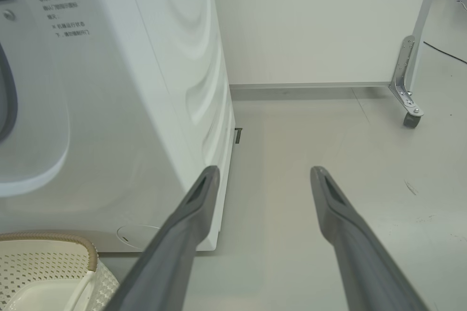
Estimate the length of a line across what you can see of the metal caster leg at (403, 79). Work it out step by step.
Physical size ≈ 24.9 cm
Endpoints: (400, 49), (409, 127)
Size in the image = √((409 − 400)² + (127 − 49)²) = 79 px
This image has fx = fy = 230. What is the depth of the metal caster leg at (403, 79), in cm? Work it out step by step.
Distance = focal length × physical size ÷ size in the image = 230 × 24.9 ÷ 79 = 72.5 cm
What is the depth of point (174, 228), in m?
0.076
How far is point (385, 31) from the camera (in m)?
0.687
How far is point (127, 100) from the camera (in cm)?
22.6
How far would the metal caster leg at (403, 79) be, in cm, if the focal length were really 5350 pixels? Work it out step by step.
Distance = focal length × physical size ÷ size in the image = 5350 × 24.9 ÷ 79 = 1686.3 cm
